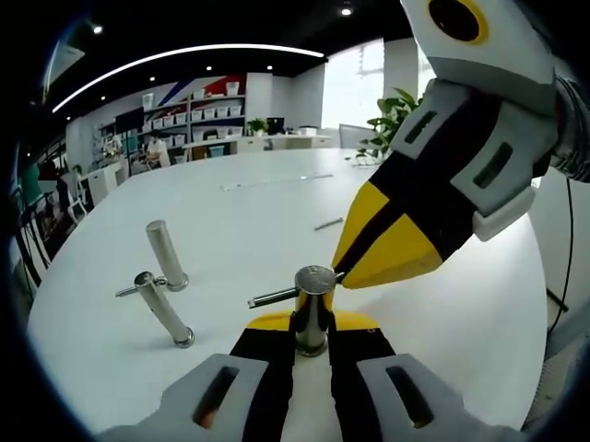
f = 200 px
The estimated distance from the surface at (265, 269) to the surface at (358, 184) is 34.7 centimeters.
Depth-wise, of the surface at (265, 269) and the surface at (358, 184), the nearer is the surface at (265, 269).
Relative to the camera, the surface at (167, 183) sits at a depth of 46.3 centimeters.
